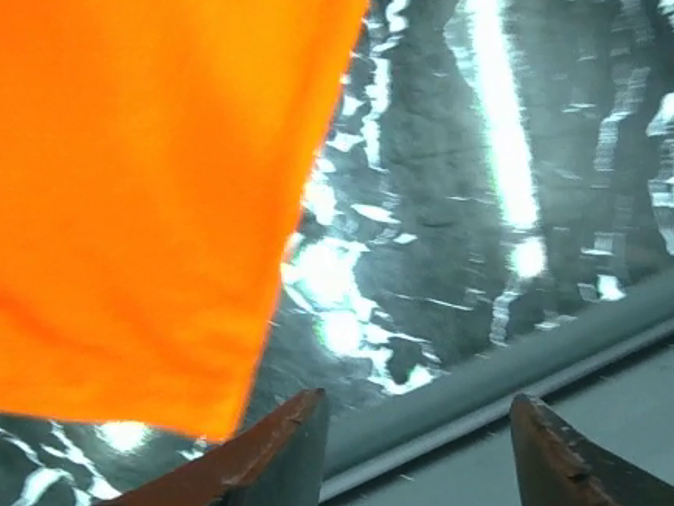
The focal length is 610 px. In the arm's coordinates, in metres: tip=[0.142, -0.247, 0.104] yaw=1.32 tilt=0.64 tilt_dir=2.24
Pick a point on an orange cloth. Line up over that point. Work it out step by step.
Orange cloth: pixel (129, 104)
Going straight down, the gripper lands at: (317, 298)
Offset right in the picture ≈ -0.056 m
Offset up in the picture ≈ 0.069 m
Picture right, in the arm's axes = (cos(yaw), sin(yaw)) = (cos(1.32), sin(1.32)) = (0.248, 0.969)
Picture up, in the arm's axes = (-sin(yaw), cos(yaw)) = (-0.969, 0.248)
Move = offset right × picture right + offset up × picture up = -0.056 × (0.248, 0.969) + 0.069 × (-0.969, 0.248) = (-0.081, -0.037) m
Goal = tip + move = (0.142, -0.247) + (-0.081, -0.037) = (0.061, -0.284) m
Distance to move = √((-0.081)² + (-0.037)²) = 0.089 m
Lined up already (within 0.02 m)? 0.089 ≥ 0.02, so no
